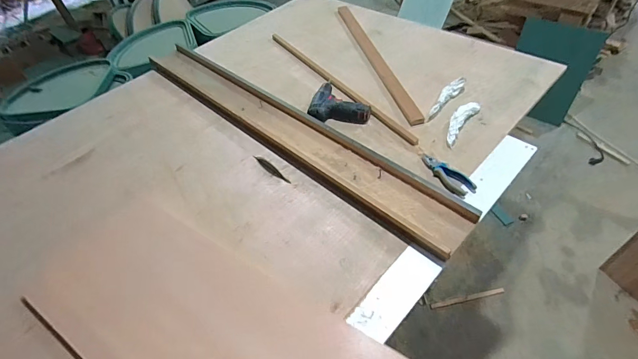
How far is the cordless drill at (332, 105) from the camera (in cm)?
109.0
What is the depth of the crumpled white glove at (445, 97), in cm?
108.5
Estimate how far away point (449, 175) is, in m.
0.880
